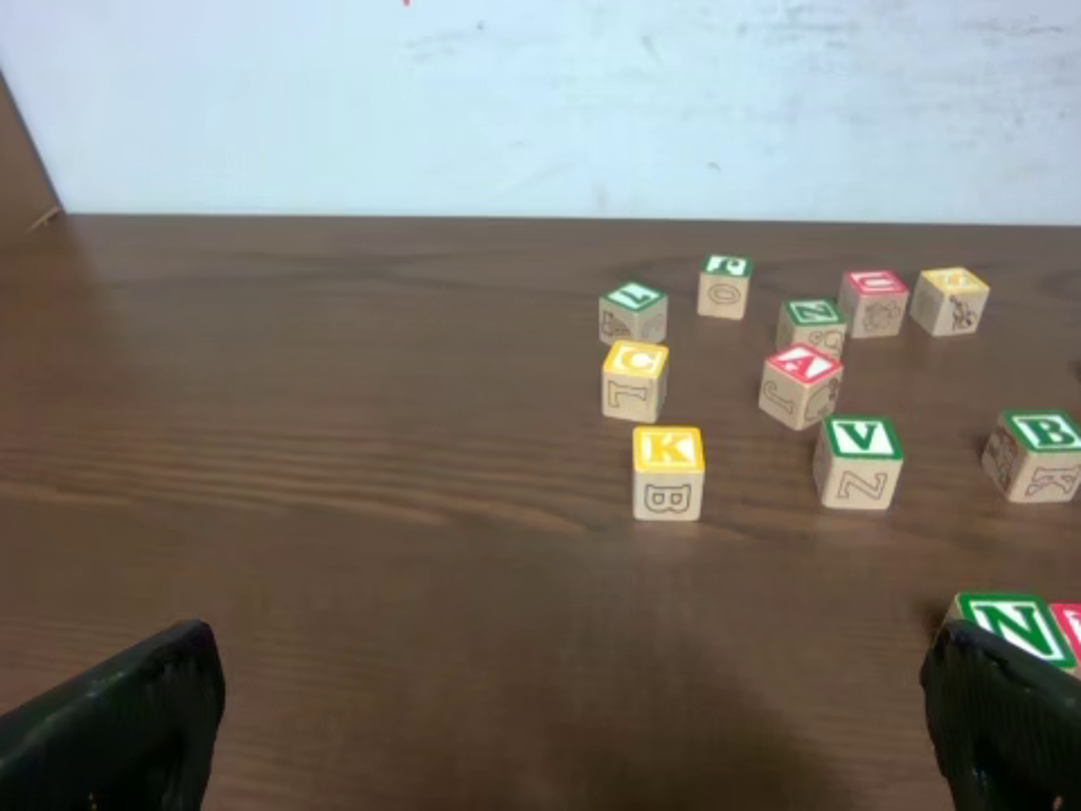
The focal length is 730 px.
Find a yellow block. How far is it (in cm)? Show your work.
Position in the image: (667, 451)
Edge pixels: (633, 449), (701, 449)
Size in the image = 701 − 633 = 68 px
True size ≈ 2.9 cm
Distance from the camera = focal length × true size / size in the image = 730 × 2.9 / 68 = 31.1 cm
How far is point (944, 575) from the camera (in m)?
0.298
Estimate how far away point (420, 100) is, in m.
0.570
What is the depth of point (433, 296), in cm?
50.9
